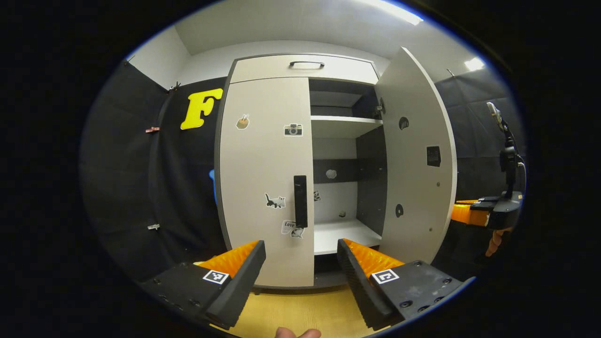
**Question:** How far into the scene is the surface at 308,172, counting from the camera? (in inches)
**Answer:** Roughly 15.1 inches

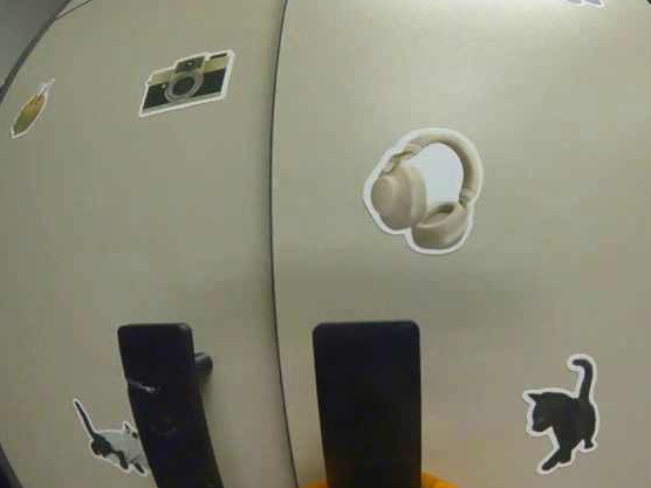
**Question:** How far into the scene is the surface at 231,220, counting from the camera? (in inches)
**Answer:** Roughly 6.4 inches

